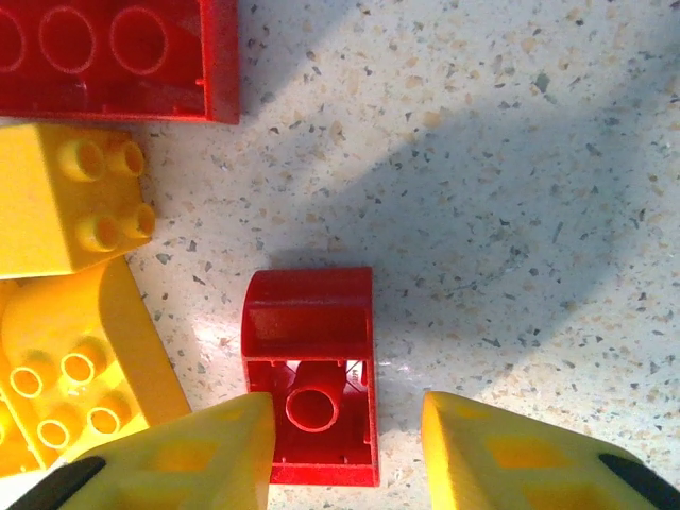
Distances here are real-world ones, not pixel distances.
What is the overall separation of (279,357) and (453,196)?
2.35 inches

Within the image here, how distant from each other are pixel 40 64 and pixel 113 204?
0.108 feet

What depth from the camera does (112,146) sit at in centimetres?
10.1

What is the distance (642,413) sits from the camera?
4.62 inches

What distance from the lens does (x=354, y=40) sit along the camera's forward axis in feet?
0.333

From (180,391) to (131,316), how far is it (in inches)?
1.16

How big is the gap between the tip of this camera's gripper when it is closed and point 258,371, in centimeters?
2.6

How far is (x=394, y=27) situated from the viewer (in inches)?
3.93

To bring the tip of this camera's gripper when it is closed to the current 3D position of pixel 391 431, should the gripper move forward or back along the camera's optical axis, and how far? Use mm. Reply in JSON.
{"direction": "forward", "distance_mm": 34}

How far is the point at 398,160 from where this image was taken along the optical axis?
107mm

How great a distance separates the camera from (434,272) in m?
0.113

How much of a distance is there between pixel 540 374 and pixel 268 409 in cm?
7.8

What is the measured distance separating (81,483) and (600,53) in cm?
13.2

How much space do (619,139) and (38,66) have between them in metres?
0.136

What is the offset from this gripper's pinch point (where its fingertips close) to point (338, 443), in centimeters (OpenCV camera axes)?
(-0.2, 1.3, 1.4)

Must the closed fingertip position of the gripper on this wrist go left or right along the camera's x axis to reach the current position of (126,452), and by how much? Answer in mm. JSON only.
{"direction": "left", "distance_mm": 35}

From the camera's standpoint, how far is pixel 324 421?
0.102 metres

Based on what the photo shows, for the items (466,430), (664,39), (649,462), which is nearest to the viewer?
(466,430)

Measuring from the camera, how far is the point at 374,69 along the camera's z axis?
0.103 metres

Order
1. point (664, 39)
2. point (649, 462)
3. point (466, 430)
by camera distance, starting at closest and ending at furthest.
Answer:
point (466, 430)
point (664, 39)
point (649, 462)

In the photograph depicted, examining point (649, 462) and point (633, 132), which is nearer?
point (633, 132)

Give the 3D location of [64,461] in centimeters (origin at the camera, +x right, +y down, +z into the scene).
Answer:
(-9.3, 6.8, 13.7)

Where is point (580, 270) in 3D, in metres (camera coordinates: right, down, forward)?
(0.063, 0.003, 0.109)

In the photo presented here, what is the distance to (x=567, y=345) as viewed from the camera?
0.115m

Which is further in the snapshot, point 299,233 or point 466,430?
point 299,233

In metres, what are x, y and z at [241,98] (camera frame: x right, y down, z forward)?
(-0.026, -0.042, 0.107)
